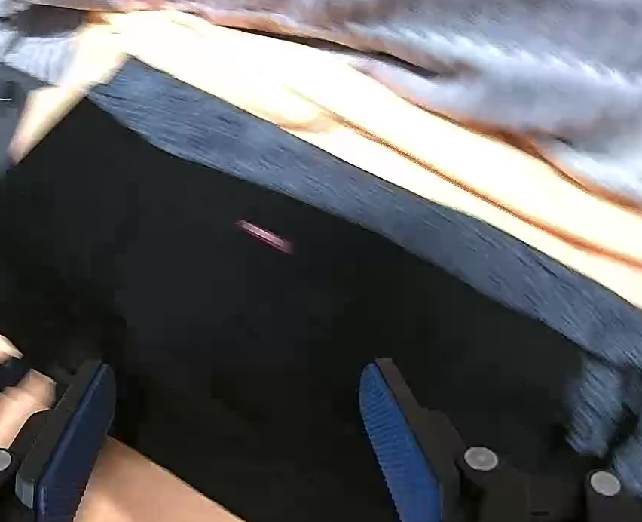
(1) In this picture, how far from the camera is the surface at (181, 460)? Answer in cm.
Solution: 23.6 cm
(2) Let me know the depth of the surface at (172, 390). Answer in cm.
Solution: 23.9 cm
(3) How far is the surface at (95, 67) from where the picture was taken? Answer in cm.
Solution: 28.4 cm
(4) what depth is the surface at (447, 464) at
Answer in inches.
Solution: 3.0 in
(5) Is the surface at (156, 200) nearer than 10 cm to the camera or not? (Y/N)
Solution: N
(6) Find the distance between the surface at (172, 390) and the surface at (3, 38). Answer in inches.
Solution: 15.1 in
